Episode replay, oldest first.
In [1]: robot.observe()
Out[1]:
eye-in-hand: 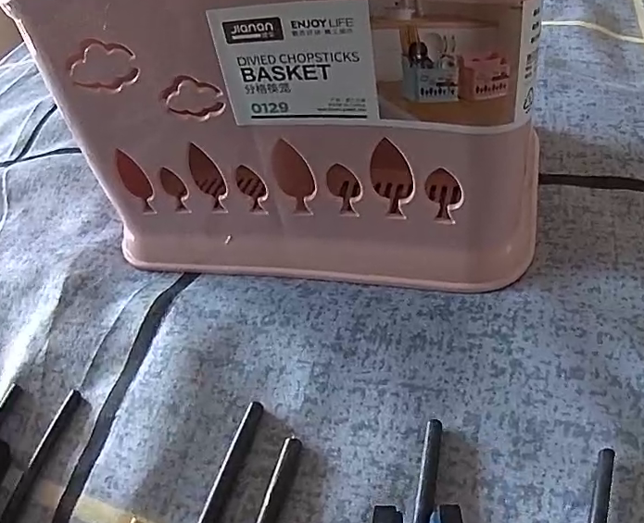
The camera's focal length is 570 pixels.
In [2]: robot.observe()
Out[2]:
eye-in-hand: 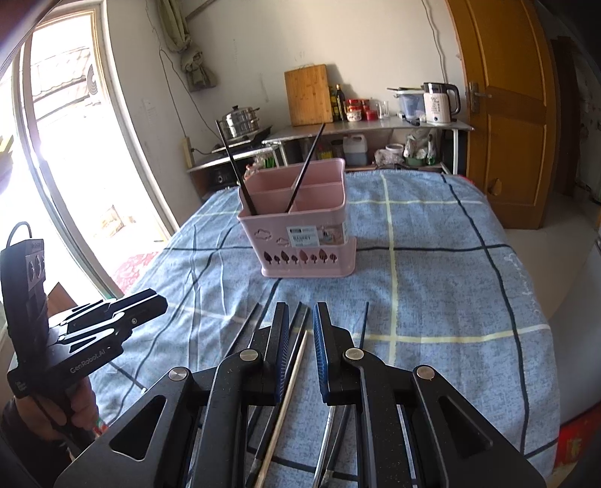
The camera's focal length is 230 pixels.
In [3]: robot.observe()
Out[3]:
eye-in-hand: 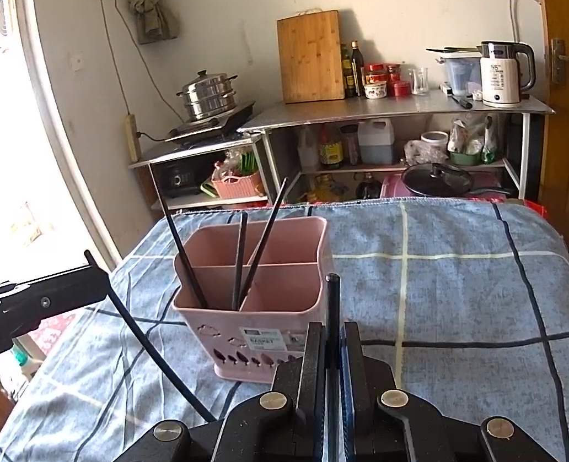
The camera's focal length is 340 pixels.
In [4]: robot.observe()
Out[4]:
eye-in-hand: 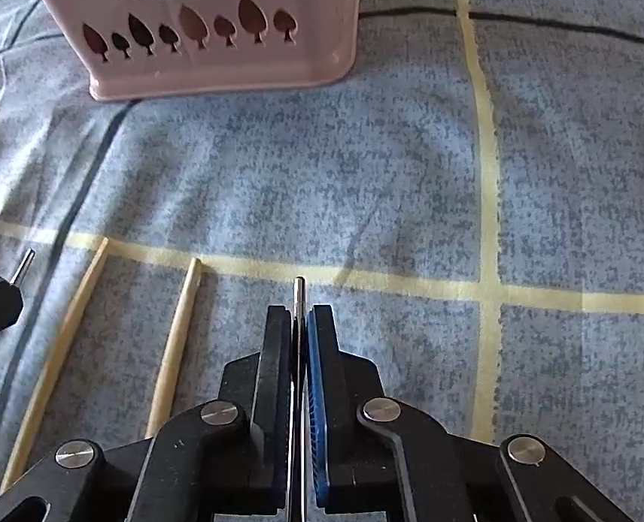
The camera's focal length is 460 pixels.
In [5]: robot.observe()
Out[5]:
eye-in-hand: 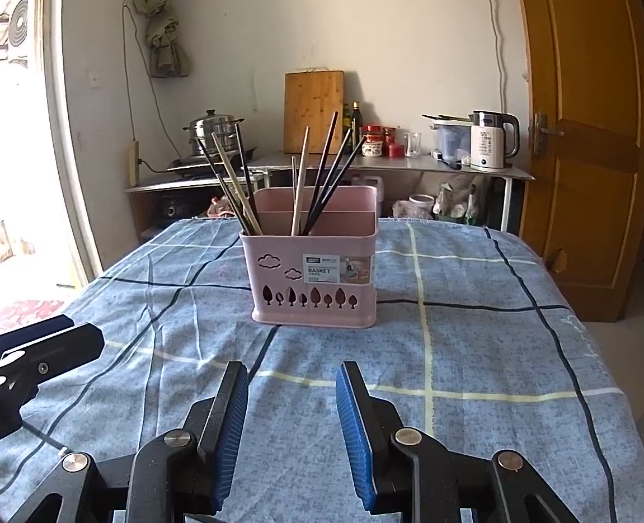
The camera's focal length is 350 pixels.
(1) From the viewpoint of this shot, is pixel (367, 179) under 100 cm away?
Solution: nope
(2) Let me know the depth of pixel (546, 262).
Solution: 138.0 cm
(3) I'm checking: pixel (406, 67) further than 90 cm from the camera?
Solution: yep
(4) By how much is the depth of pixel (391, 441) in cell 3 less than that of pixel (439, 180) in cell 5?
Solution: 161.7 cm
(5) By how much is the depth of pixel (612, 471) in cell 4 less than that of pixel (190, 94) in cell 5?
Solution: 160.3 cm
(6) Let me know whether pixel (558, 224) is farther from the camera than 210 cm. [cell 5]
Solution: nope
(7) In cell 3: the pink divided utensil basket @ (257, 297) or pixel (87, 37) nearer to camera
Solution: the pink divided utensil basket @ (257, 297)
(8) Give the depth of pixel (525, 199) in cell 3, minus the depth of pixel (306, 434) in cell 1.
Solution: 95.5 cm
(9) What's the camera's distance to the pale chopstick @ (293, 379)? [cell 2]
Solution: 22.0 cm
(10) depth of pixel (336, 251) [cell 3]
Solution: 49.7 cm
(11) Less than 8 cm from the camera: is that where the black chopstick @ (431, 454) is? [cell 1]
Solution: nope
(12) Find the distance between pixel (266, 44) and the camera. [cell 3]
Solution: 151.6 cm
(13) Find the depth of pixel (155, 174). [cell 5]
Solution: 165.6 cm
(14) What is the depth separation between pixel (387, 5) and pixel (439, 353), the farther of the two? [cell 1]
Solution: 3.4 cm
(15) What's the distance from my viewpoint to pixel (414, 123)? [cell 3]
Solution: 147.1 cm
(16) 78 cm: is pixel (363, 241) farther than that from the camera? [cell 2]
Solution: nope
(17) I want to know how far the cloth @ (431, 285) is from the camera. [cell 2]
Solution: 26.2 cm
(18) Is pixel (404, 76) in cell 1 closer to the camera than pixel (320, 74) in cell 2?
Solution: yep
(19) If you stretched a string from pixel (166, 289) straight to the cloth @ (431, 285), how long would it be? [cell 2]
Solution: 45.0 cm
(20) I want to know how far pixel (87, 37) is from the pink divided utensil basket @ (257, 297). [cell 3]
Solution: 159.4 cm
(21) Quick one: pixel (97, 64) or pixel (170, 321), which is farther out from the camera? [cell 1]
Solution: pixel (170, 321)
